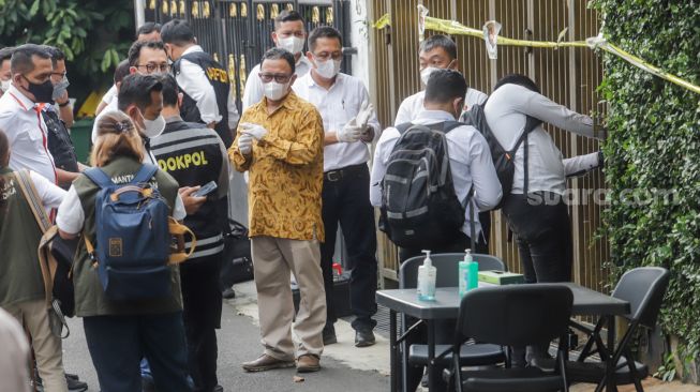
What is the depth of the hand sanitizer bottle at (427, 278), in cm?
1087.2
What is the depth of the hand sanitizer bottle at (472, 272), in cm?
1087.2
